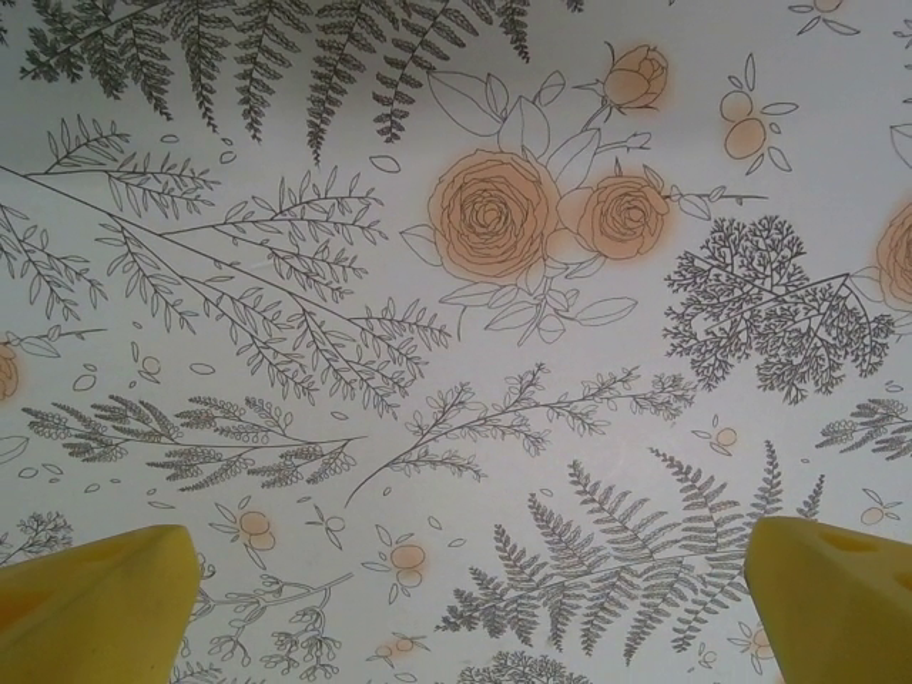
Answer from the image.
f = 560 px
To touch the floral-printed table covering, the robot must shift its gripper 0 cm left, 0 cm up and 10 cm forward.
